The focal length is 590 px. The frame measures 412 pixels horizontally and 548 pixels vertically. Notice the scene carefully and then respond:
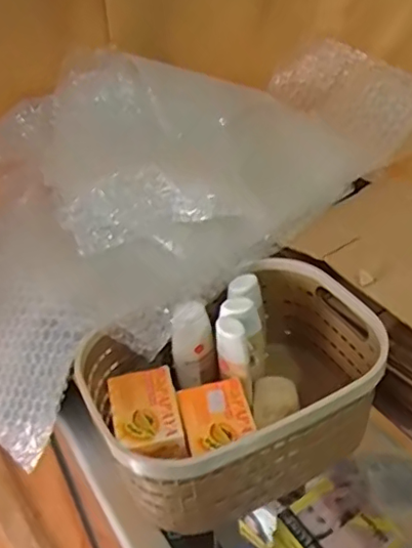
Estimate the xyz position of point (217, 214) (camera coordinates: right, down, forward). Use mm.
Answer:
(10, -51, 504)

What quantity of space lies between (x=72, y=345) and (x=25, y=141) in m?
0.213

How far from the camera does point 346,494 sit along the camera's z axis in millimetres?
588

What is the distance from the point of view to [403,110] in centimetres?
59.1

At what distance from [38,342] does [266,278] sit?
20.0 centimetres

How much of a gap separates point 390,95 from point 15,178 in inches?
14.95

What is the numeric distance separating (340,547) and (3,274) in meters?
0.398

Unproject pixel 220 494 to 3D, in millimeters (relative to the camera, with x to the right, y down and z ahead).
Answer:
(10, 150, 398)

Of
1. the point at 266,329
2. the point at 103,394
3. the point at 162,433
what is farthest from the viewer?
the point at 266,329

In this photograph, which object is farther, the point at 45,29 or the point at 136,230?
the point at 45,29

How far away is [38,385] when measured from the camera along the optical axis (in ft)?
1.549

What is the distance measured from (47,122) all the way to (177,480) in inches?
13.97

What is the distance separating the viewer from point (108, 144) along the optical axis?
0.585 meters

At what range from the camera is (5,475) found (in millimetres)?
725

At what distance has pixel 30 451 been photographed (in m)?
0.477

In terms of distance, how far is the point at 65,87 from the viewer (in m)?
0.556

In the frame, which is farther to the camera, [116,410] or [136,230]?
[136,230]

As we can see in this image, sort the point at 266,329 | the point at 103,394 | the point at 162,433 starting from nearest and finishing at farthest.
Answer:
1. the point at 162,433
2. the point at 103,394
3. the point at 266,329

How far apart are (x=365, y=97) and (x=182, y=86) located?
194 mm

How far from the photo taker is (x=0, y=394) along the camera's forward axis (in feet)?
1.647

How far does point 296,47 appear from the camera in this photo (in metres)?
0.662

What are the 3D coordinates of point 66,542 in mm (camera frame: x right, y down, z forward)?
(-239, 458, 988)
